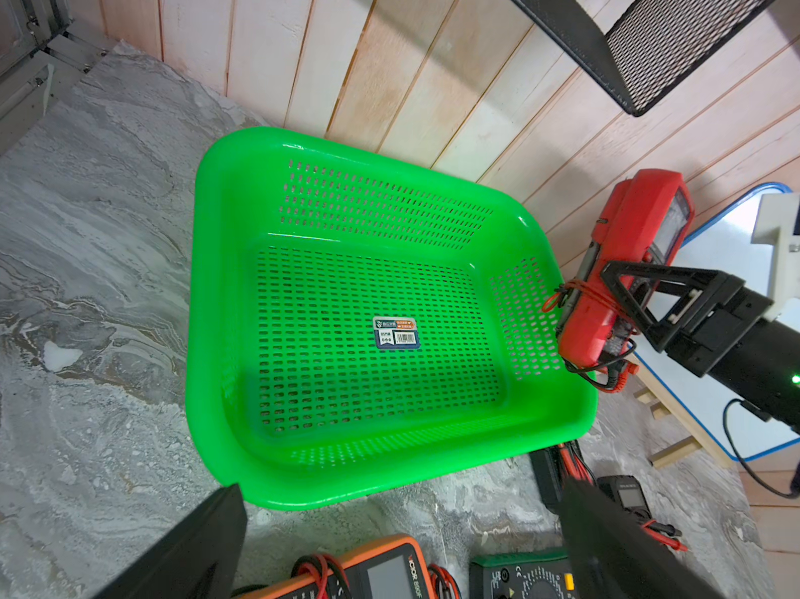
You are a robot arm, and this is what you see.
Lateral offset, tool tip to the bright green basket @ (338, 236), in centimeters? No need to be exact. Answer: left: 7
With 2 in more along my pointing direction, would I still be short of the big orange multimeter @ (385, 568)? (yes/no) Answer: Yes.
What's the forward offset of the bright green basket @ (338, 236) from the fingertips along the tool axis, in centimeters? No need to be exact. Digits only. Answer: 30
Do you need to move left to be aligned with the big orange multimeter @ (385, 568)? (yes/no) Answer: Yes.
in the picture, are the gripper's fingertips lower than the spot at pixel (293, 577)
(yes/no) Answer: No.
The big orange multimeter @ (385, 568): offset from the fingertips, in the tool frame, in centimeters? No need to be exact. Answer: left: 1, then down: 18, then forward: 8
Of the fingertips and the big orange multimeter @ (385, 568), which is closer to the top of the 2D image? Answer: The fingertips.
